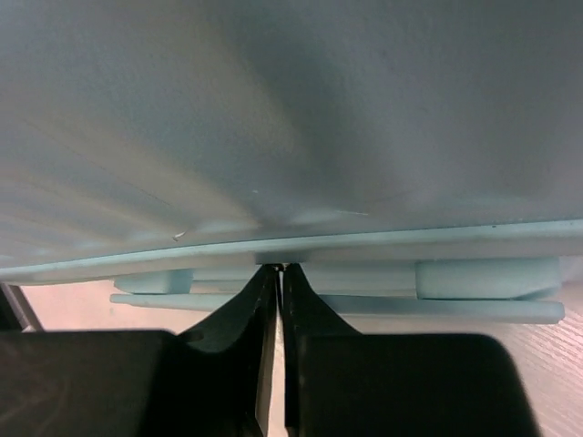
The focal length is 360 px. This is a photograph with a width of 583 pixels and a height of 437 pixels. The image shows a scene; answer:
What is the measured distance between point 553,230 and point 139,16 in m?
0.107

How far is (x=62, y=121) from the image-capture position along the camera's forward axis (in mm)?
74

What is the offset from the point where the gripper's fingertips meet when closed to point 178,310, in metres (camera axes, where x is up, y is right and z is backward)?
(-0.059, -0.095, -0.162)

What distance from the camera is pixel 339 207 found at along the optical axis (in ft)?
0.323

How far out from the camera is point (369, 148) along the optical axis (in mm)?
74

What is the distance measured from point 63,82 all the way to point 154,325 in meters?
0.294

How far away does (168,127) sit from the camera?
73mm

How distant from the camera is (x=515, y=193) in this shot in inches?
3.35

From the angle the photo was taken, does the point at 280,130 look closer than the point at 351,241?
Yes

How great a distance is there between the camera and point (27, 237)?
15.2 cm

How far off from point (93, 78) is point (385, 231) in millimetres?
85

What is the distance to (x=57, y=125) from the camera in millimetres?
75

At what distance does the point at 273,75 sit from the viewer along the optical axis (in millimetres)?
58

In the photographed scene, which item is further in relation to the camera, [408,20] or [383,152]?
[383,152]

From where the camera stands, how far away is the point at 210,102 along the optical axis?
65 millimetres

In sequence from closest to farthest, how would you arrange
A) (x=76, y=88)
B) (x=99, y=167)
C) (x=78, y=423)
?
(x=78, y=423)
(x=76, y=88)
(x=99, y=167)

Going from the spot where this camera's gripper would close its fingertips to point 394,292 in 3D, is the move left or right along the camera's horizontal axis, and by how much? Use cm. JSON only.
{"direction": "right", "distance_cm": 4.7}

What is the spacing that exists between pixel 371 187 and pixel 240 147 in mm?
33

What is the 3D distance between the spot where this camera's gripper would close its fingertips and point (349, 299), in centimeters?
3.2

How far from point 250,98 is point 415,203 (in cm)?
5.3

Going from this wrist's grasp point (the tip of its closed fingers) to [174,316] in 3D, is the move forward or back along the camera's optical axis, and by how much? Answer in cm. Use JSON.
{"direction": "forward", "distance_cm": 16.2}

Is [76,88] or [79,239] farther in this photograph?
[79,239]

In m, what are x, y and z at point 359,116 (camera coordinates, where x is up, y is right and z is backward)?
(0.019, 0.012, -0.066)

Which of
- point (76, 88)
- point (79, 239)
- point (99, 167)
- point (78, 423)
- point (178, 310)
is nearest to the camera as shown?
point (78, 423)

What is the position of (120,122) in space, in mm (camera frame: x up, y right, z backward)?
(20, -35, -72)

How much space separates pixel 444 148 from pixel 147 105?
2.30 inches

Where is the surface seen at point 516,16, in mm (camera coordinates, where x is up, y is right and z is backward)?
(27, 29, -47)
